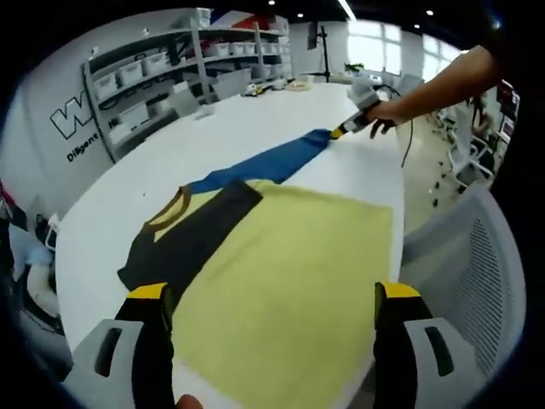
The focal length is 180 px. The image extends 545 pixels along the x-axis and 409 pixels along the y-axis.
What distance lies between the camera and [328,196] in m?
0.330

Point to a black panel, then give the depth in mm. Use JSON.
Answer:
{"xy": [189, 236], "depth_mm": 285}

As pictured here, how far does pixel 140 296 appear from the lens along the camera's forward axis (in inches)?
2.71

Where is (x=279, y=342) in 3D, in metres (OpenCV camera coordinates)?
(0.004, 0.161, 0.166)

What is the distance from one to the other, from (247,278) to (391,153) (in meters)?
0.485

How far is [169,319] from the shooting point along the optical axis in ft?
0.228

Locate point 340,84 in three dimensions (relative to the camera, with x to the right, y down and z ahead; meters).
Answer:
(0.638, -1.188, 1.440)

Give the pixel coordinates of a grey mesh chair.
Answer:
(467, 281)

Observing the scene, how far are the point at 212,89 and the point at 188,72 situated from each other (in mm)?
600

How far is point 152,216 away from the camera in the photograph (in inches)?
13.36

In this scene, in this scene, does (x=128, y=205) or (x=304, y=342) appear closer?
(x=304, y=342)

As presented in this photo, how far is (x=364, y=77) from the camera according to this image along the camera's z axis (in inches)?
102.42

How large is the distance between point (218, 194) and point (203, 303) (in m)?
0.217

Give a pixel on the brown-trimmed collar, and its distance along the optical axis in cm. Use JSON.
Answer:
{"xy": [170, 209], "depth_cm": 34.3}

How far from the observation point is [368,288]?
0.200 meters

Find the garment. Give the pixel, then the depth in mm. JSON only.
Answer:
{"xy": [281, 273], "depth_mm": 233}

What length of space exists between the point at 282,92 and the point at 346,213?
47.54 inches

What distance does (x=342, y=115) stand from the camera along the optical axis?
2.213ft

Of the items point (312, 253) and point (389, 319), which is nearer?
point (389, 319)

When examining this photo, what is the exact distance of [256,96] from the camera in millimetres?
1115

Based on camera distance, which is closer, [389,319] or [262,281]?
[389,319]
